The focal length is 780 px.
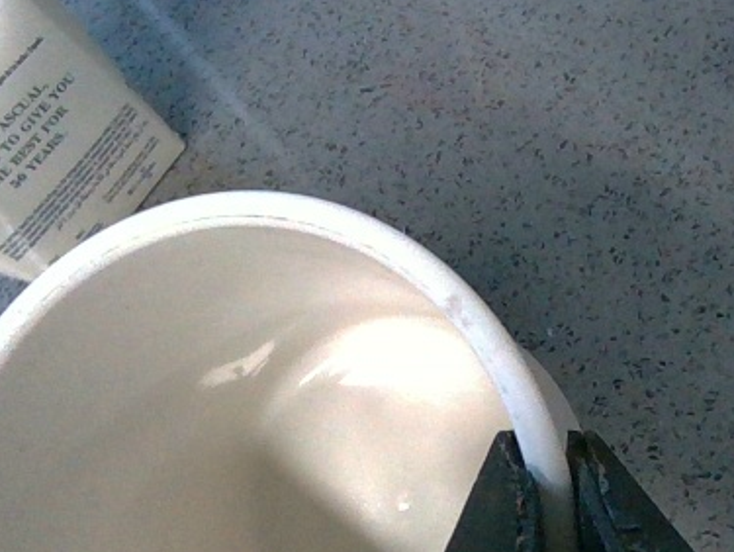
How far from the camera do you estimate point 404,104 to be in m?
0.28

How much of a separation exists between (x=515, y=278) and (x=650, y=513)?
170 millimetres

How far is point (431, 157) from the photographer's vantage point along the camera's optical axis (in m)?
0.27

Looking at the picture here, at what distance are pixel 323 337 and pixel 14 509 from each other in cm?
6.3

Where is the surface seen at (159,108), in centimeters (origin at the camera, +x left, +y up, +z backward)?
(8.0, 6.5, -31.3)

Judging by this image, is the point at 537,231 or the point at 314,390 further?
the point at 537,231

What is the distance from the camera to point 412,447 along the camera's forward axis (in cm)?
16.3

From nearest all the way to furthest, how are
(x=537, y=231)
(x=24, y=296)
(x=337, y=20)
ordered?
(x=24, y=296) < (x=537, y=231) < (x=337, y=20)

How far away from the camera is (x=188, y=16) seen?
329mm

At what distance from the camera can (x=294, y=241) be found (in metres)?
0.11

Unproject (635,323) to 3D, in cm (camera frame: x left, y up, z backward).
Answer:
(-8.1, -1.4, -22.8)

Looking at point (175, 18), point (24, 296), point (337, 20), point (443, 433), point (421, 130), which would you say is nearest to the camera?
point (24, 296)

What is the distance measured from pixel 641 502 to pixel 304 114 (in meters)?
0.23

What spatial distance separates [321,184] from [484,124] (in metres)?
0.06

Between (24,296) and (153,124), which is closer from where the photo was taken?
(24,296)

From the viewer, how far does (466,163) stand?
26.4 cm

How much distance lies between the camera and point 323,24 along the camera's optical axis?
1.003 ft

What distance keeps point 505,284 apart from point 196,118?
0.14 m

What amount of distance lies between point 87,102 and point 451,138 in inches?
4.57

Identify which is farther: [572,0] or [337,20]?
[337,20]

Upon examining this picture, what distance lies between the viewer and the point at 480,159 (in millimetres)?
263

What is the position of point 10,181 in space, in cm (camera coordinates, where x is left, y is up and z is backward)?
(10.2, 2.8, -23.7)

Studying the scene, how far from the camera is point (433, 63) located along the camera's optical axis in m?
0.28
